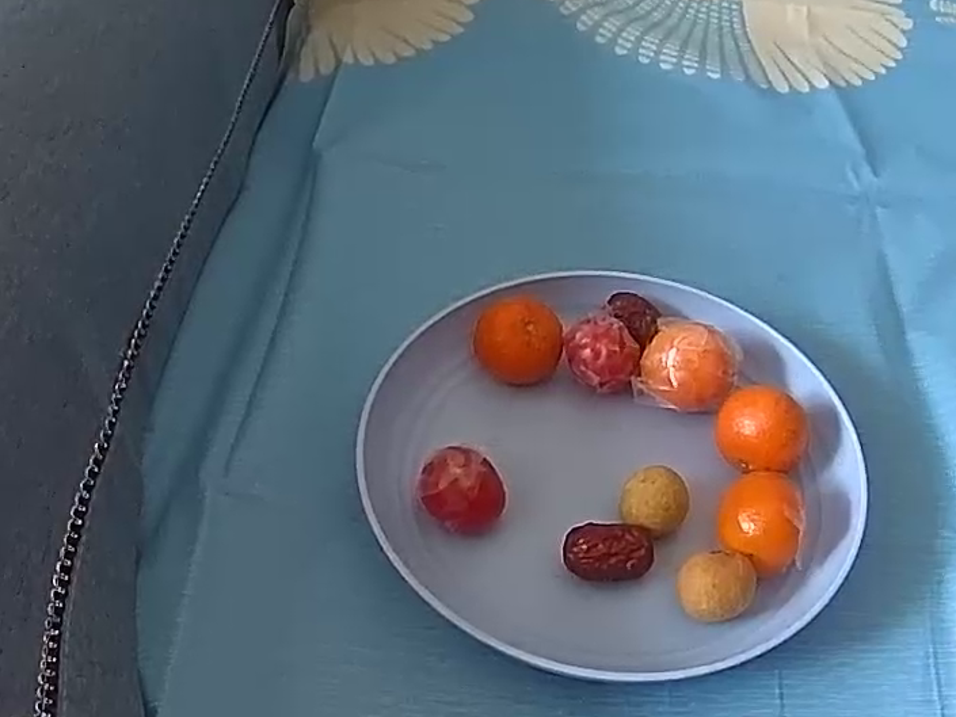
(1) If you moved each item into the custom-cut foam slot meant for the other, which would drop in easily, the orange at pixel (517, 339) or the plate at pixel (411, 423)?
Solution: The orange.
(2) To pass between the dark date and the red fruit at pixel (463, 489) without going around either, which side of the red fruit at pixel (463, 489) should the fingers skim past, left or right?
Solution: Right.
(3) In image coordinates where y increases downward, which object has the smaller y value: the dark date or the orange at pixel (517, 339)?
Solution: The orange.
